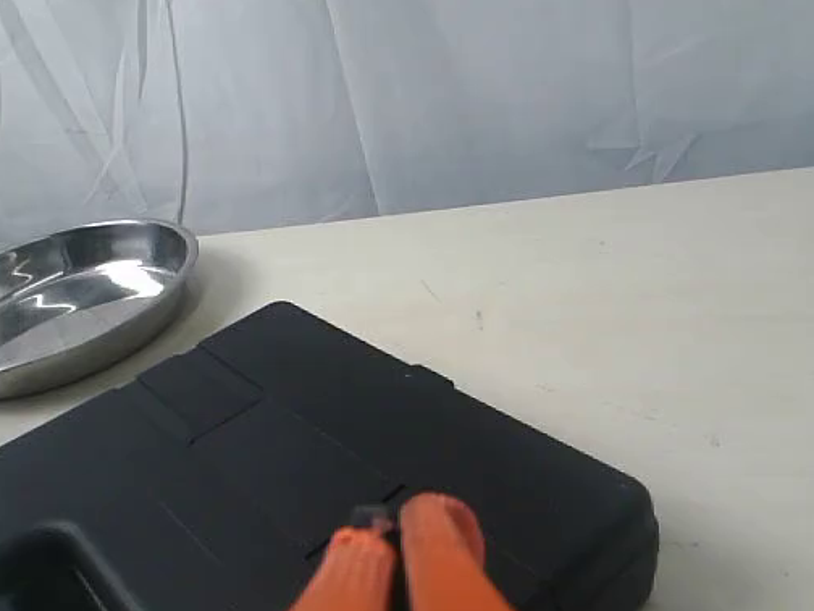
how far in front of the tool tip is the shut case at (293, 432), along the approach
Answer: Approximately 20.9 centimeters
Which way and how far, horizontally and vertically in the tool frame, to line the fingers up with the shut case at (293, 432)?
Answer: Left: 4.5 centimeters and down: 8.1 centimeters
